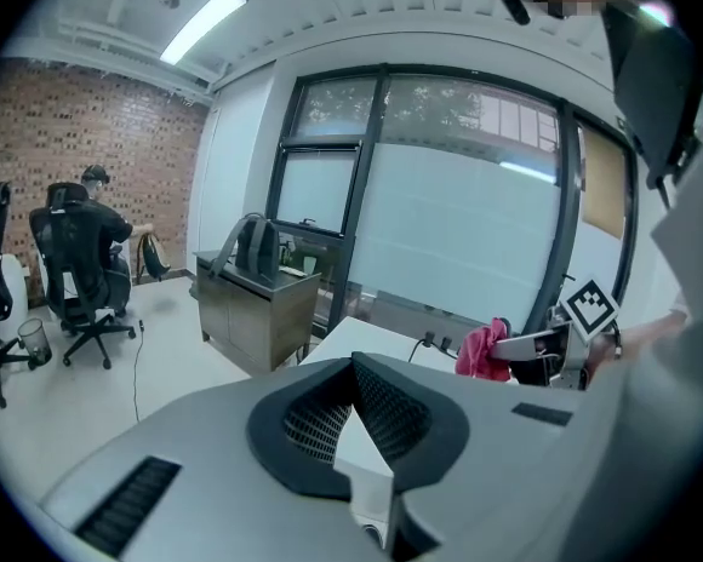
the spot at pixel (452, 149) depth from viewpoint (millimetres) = 1054
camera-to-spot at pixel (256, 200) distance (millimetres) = 1388
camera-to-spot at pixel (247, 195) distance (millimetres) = 1293
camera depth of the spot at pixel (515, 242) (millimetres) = 1047
